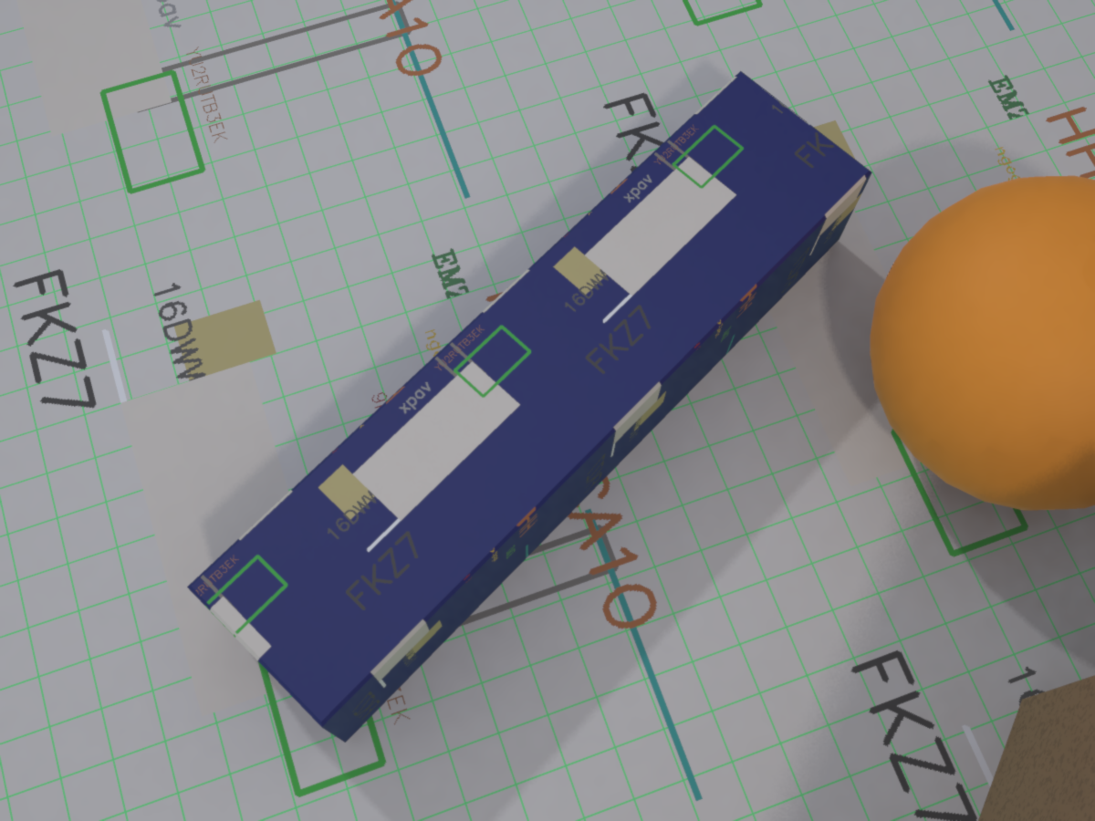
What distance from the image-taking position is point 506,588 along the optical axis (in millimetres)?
303

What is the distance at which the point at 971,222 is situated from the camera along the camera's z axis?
0.888ft

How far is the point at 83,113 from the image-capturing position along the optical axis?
0.348 meters

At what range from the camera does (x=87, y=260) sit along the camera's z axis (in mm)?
332

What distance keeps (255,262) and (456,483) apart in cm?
10.1

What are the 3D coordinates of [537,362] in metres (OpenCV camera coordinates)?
(-0.002, -0.011, 0.284)

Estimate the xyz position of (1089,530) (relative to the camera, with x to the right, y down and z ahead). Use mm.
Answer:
(137, 30, 310)

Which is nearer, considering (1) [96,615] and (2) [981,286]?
(2) [981,286]

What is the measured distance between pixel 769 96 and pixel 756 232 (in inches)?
1.54

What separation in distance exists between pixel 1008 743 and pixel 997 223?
12.2 centimetres

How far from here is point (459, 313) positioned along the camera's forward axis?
1.077ft

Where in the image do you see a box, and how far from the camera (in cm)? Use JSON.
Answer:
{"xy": [530, 407], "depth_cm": 28.0}

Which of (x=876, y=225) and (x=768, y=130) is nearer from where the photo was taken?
(x=768, y=130)

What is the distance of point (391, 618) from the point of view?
0.263 m

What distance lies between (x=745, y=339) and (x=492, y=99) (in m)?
0.101

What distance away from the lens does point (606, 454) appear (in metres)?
0.291

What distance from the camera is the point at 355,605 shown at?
26.4 cm

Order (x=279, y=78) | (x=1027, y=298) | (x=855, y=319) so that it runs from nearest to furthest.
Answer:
(x=1027, y=298)
(x=855, y=319)
(x=279, y=78)
